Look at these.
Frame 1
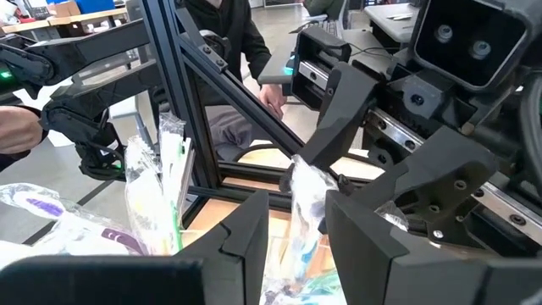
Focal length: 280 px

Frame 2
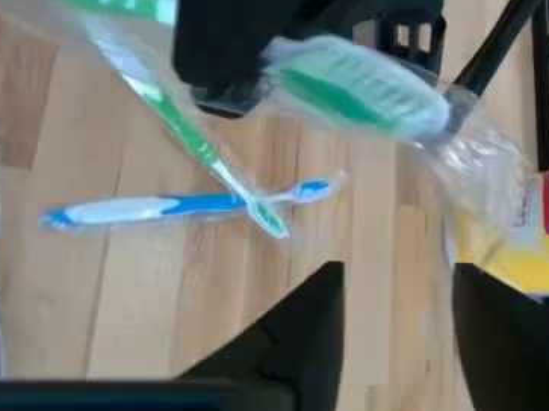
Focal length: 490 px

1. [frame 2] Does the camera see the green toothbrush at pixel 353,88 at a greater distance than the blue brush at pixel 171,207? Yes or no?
No
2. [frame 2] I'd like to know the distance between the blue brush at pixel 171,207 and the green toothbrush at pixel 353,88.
24 centimeters
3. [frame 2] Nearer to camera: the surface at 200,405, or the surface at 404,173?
The surface at 200,405
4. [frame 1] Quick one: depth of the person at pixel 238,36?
111 centimeters
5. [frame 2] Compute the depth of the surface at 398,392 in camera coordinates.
38 centimeters
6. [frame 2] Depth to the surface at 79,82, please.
30 centimeters
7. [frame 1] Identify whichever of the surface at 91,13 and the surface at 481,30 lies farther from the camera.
The surface at 91,13
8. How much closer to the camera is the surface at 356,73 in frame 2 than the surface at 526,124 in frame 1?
5 centimeters
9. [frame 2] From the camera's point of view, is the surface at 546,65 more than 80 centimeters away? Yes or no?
No
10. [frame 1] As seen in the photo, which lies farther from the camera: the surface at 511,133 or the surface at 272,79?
The surface at 272,79
